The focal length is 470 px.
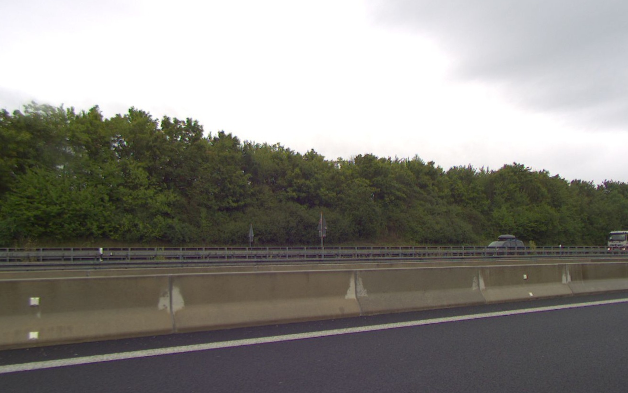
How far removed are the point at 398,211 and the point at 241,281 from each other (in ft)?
181

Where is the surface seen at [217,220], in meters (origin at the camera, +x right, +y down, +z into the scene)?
(-9.81, 2.30, 47.08)

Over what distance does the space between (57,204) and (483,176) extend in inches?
2520

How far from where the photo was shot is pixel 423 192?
67.4 m

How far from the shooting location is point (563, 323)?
8.08 m

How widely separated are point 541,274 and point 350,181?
4695 centimetres

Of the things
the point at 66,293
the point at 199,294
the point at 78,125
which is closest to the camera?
the point at 66,293

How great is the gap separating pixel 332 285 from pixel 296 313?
1001mm

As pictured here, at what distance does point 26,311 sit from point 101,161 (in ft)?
133

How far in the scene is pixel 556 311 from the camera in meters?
9.21

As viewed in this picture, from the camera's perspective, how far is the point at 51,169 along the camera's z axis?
37993 mm

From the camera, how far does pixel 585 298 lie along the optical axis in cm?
1126

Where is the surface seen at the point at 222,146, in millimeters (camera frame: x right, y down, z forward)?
(-9919, -5211, 50859)

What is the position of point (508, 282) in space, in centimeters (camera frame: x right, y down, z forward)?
(461, 199, 1133)

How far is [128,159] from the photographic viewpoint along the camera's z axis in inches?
1757

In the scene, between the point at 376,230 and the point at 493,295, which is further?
the point at 376,230

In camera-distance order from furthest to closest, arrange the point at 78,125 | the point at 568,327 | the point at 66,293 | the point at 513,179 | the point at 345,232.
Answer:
the point at 513,179 → the point at 345,232 → the point at 78,125 → the point at 568,327 → the point at 66,293

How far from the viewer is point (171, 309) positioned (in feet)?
22.3

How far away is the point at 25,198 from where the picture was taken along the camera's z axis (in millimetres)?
39216

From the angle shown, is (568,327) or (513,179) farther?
(513,179)

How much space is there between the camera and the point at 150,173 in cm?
4506

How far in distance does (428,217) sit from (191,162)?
3136cm

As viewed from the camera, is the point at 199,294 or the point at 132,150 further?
the point at 132,150
